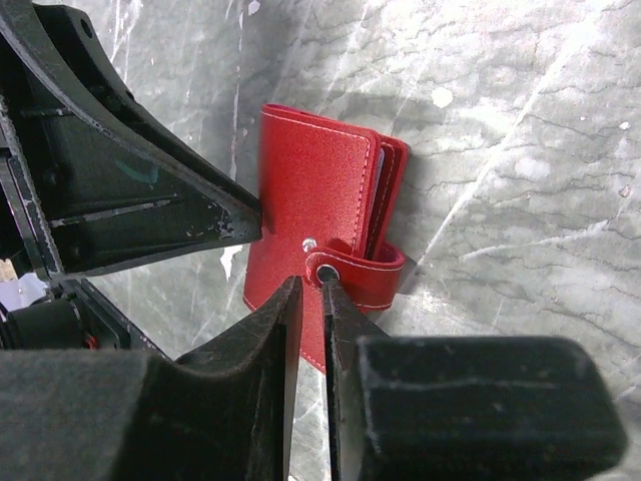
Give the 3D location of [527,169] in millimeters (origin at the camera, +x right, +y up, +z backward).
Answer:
(64, 22, -126)

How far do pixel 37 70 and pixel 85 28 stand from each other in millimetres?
62

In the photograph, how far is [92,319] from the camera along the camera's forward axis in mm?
399

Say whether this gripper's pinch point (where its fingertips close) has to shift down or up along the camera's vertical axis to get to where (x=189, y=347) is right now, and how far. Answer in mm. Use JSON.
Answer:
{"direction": "down", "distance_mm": 66}

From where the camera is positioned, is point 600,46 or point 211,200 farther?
point 211,200

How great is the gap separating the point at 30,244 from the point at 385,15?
0.15 metres

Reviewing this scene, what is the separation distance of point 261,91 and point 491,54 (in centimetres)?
11.3

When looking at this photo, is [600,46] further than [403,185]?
No

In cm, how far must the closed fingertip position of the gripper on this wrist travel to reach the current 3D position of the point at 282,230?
3.6

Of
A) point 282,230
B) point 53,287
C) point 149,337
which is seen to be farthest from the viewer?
point 53,287

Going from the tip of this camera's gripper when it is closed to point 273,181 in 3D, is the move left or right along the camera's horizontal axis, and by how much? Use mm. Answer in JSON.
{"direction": "left", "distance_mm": 21}

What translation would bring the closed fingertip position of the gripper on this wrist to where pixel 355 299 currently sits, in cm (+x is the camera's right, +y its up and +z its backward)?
(1.4, -0.7, -0.3)

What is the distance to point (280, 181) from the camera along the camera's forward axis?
0.559 feet

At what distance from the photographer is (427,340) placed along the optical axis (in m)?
0.04

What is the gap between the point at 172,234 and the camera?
163 millimetres

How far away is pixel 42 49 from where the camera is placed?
0.425 feet

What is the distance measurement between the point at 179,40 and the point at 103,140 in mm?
126

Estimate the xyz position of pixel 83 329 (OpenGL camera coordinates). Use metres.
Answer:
(-0.251, -0.094, -0.401)

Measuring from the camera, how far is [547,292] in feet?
0.42

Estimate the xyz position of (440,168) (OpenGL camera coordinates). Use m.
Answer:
(0.041, 0.025, -0.145)

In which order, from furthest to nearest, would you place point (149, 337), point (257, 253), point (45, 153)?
point (149, 337)
point (257, 253)
point (45, 153)

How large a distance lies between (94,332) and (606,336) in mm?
434

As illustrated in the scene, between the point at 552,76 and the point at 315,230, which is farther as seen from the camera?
the point at 315,230

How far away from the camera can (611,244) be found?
0.11m

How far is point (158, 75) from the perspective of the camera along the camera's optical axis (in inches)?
10.16

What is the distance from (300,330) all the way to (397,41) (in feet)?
0.40

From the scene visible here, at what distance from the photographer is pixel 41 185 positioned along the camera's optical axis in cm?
14.1
